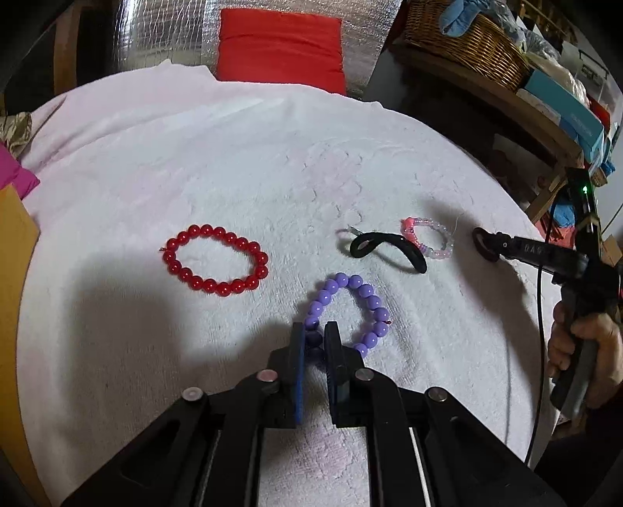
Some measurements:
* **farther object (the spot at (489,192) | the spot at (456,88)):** spot at (456,88)
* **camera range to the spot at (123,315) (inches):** 4.1
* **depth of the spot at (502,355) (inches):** 5.6
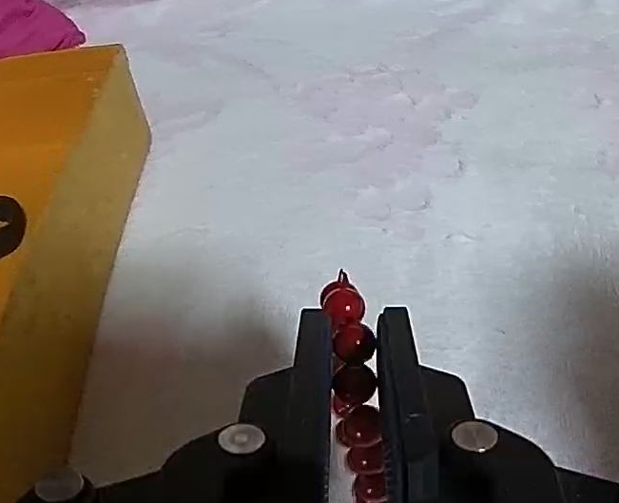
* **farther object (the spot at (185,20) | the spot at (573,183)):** spot at (185,20)
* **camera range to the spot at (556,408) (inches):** 8.0
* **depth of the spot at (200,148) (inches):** 12.2
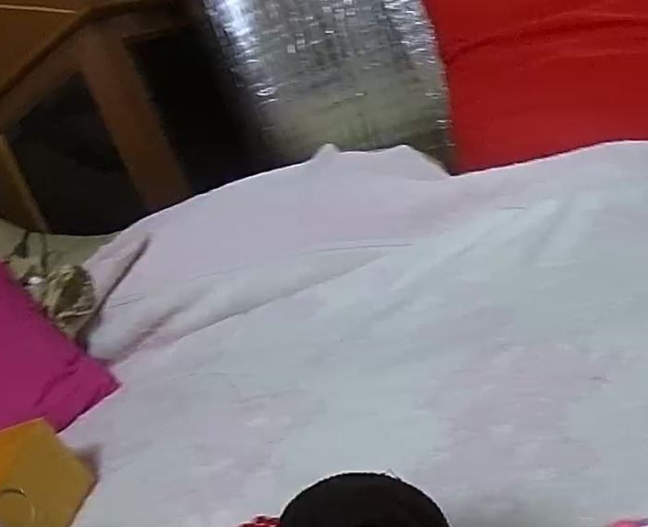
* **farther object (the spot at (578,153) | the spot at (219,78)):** spot at (219,78)
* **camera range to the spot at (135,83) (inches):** 35.1
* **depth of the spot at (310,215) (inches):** 22.9
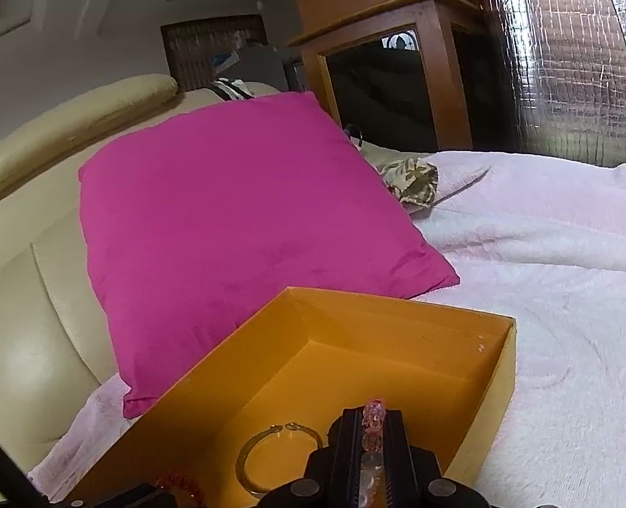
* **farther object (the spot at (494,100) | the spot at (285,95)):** spot at (494,100)
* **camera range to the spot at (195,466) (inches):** 8.7
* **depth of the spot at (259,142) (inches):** 15.9
